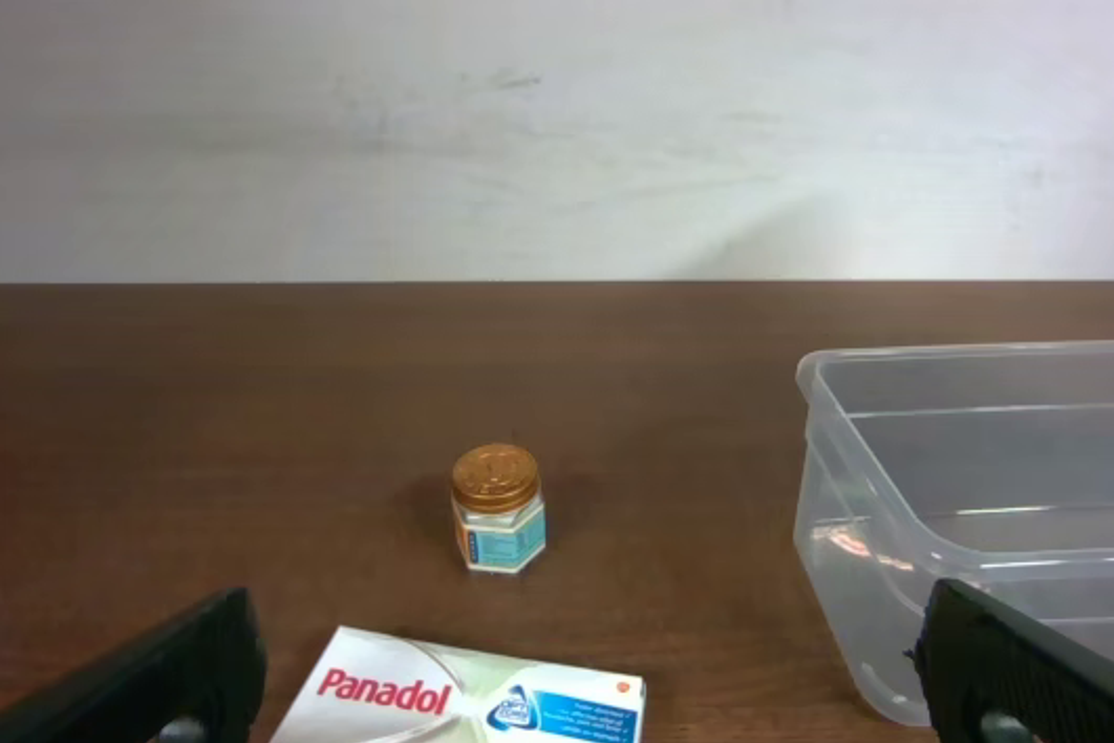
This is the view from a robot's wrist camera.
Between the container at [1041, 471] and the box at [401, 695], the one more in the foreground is the box.
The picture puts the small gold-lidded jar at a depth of 0.310 metres.
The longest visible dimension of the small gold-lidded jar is 0.059 metres.
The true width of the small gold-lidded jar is 0.040 metres.
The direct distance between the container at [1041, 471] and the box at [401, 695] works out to 0.327 metres.
